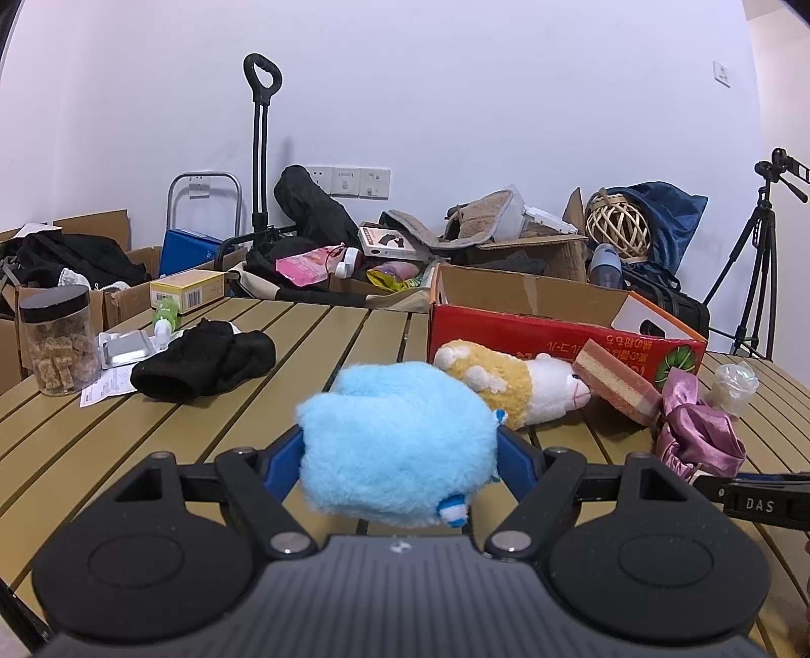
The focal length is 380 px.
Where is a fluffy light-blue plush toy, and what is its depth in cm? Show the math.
Pixel: (399, 441)
Edge pixels: (304, 450), (496, 439)
Size in pixels = √((496 - 304)² + (450 - 439)²) = 192 px
Actual size ≈ 7.0 cm
Distance = focal length · actual size / size in pixels = 380 · 7.0 / 192 = 13.9 cm
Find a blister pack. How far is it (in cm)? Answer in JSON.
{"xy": [126, 350], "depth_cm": 35.0}
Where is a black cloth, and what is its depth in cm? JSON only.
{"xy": [202, 365], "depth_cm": 28.9}
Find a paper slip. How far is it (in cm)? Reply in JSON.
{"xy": [109, 387], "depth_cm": 28.2}
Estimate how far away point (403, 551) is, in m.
0.058
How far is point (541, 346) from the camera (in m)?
0.358
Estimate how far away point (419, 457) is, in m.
0.125
